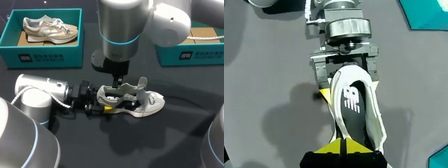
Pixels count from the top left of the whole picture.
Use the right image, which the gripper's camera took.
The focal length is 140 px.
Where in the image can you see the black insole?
(351,105)

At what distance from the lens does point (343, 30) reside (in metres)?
0.181

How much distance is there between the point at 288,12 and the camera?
0.317 metres

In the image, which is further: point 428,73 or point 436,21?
point 428,73

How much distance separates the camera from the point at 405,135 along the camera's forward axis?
326mm

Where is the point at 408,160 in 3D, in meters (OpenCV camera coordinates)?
(0.211, 0.227, 0.323)

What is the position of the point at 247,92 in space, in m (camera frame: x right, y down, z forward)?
(-0.226, 0.020, 0.297)

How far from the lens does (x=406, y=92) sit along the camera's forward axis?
33.3cm

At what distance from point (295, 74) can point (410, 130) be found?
1.095 feet

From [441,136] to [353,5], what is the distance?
0.469m

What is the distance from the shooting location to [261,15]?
0.310m

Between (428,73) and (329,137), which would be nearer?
(329,137)

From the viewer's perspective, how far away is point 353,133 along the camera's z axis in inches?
10.87

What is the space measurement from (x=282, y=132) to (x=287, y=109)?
58 mm

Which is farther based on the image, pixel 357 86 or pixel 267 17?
pixel 267 17

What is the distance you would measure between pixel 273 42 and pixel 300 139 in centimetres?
24.7

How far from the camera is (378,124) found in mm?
225

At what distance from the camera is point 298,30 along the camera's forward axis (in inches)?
12.51
